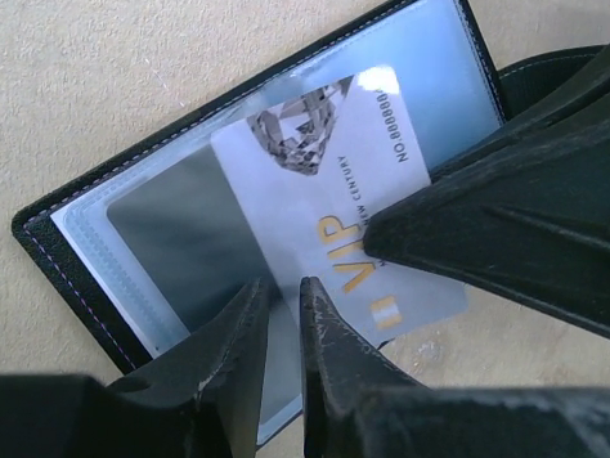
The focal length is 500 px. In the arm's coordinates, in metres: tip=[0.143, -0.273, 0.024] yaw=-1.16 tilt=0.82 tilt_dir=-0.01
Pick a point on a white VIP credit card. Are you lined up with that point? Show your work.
White VIP credit card: at (317, 162)
Where the gripper would land if lowered vertically: (278, 286)
Gap right in the picture: about 0.010 m
Gap up in the picture: about 0.038 m
Picture right, in the arm's axes = (cos(yaw), sin(yaw)) = (cos(-1.16), sin(-1.16)) = (0.399, -0.917)
Picture up, in the arm's axes = (-sin(yaw), cos(yaw)) = (0.917, 0.399)
Move = gap right * picture right + gap up * picture up = 0.010 * (0.399, -0.917) + 0.038 * (0.917, 0.399) = (0.039, 0.006) m
Goal = tip + move = (0.143, -0.273) + (0.039, 0.006) = (0.182, -0.267) m
Length of the move = sqrt(0.039^2 + 0.006^2) = 0.039 m
Lined up (within 0.02 m)? 0.039 >= 0.02, so no
